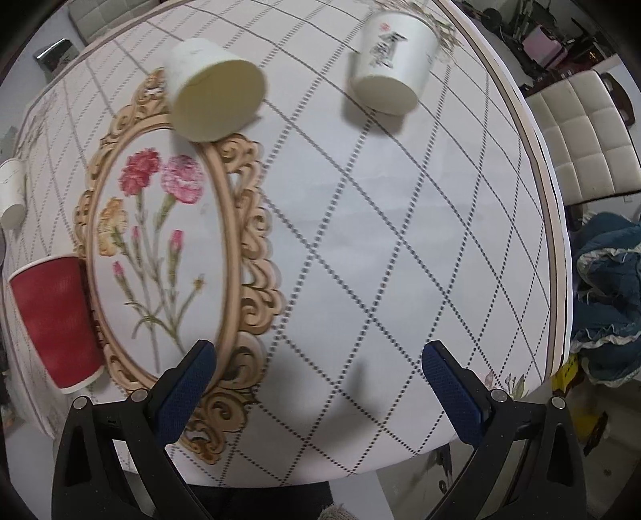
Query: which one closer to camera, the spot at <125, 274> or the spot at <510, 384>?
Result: spot at <125, 274>
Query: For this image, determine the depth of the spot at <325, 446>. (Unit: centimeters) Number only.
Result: 17.5
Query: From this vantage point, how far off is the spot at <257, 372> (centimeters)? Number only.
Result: 17.0
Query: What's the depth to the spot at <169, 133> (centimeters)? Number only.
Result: 15.9
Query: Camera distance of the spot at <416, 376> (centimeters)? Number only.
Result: 18.0
